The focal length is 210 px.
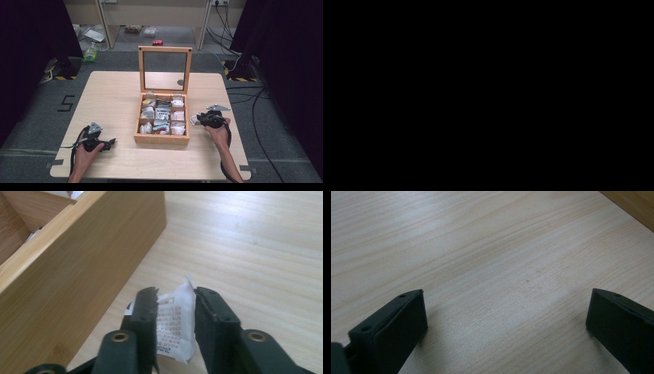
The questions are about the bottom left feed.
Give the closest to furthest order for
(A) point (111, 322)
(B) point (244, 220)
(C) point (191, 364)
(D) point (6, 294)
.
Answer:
(D) point (6, 294) → (C) point (191, 364) → (A) point (111, 322) → (B) point (244, 220)

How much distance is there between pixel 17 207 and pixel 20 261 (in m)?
0.080

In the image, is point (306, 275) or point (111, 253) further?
point (306, 275)

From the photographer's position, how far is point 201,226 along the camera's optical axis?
200 mm

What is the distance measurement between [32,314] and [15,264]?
25 millimetres

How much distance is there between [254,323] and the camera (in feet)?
0.464

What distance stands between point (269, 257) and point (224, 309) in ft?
0.391

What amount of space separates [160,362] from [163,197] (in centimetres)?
13.2

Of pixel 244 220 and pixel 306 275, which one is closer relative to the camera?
pixel 306 275

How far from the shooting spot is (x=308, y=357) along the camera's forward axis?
0.415 ft

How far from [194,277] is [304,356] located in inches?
3.49

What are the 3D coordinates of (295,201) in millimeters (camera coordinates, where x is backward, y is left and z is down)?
(-211, -134, -80)

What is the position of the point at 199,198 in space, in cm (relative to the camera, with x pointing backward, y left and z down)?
(-22.5, -4.1, -8.9)

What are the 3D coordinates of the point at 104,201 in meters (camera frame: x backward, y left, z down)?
(-0.115, 0.032, -0.045)

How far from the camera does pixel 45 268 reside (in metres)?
0.094

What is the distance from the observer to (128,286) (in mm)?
166

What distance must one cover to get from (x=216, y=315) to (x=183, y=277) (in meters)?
0.095

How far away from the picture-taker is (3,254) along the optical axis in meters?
0.148

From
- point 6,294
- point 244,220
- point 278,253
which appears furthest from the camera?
point 244,220

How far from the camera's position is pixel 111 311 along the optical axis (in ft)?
0.507

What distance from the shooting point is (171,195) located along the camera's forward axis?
0.233 m

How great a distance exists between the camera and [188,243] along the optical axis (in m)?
0.189

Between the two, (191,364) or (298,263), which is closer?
(191,364)
